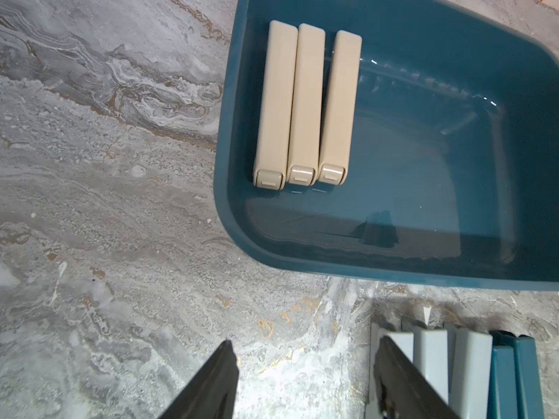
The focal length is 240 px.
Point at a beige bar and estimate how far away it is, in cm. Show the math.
Pixel: (269, 172)
Edge pixels: (268, 188), (286, 24)
Apparent size = √((286 - 268)² + (188 - 24)²) = 165 px
Real size ≈ 14.1 cm
Distance from the camera = focal length · real size / apparent size = 240 · 14.1 / 165 = 20.5 cm
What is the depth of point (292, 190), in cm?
22.7
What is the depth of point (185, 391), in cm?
6.8
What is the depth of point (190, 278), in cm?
19.5
